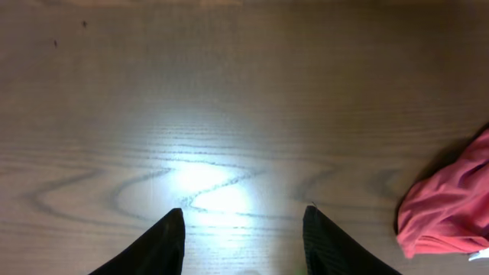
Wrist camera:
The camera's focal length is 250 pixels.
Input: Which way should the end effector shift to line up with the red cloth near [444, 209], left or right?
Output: Right
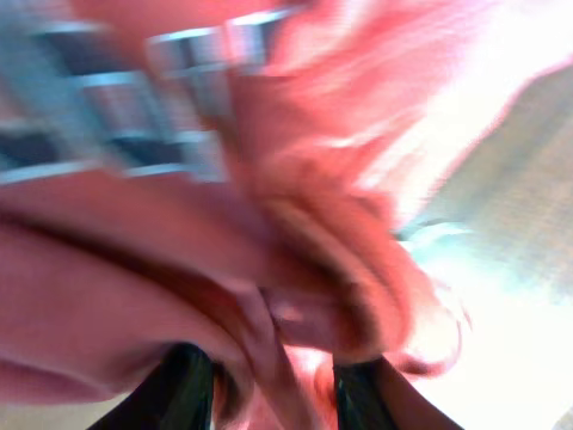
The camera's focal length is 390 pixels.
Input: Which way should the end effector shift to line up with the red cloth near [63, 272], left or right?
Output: Left
